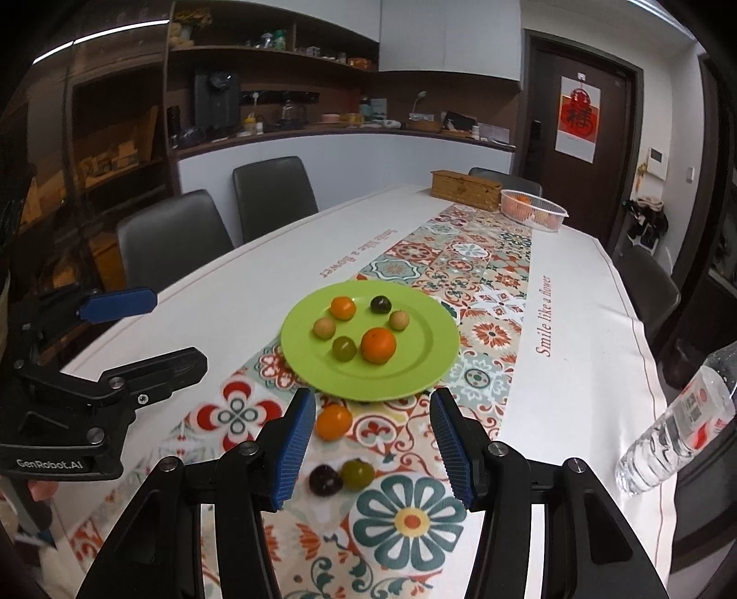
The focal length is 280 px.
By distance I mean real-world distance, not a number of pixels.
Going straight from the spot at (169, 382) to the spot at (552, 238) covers 97.4cm.
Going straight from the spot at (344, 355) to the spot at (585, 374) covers 33.5cm.
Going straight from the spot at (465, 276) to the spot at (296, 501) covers 45.0cm.
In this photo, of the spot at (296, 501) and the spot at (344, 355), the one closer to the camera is the spot at (296, 501).
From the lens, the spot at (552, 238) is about 75.3cm away.
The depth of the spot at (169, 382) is 9.7cm.
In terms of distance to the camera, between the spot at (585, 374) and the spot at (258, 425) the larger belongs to the spot at (585, 374).
